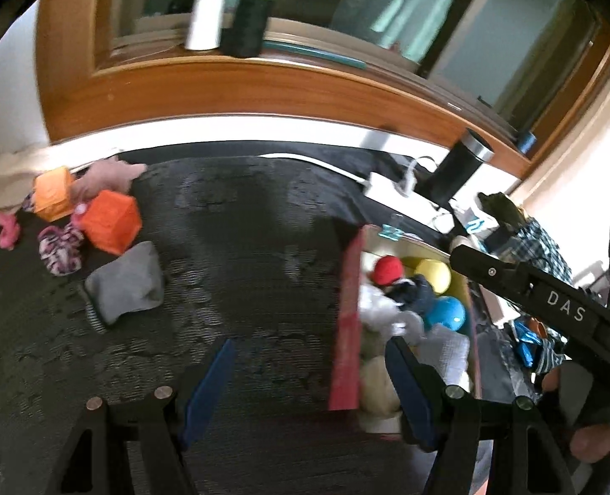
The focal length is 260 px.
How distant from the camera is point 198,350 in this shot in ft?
0.74

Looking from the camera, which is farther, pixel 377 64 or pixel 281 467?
pixel 377 64

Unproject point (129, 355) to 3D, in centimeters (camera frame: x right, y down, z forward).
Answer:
(-17.7, 10.3, 19.8)

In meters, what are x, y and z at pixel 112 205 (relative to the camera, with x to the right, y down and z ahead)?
(-0.216, -0.053, 0.230)

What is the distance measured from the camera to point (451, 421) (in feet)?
0.18

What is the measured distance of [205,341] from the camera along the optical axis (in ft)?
0.77

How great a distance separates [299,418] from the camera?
0.21m

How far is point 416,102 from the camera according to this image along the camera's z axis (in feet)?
1.53

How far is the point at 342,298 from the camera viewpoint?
301 mm

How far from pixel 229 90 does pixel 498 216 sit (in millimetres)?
803

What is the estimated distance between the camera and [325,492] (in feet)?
0.55

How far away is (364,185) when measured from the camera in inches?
17.83

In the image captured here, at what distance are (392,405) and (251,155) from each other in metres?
0.41

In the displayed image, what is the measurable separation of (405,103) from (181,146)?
45.1cm

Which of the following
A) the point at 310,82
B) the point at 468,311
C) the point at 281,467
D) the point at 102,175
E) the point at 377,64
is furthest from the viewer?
the point at 377,64

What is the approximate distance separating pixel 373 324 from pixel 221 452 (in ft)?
0.68

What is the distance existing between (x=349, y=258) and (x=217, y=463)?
276 mm

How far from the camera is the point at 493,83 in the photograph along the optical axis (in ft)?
1.92

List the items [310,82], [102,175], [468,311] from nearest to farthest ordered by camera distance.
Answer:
[102,175], [468,311], [310,82]

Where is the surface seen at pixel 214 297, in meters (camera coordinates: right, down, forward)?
(-0.098, 0.052, 0.264)

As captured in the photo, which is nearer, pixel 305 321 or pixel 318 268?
pixel 305 321

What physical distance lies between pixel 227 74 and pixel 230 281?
31.3 centimetres
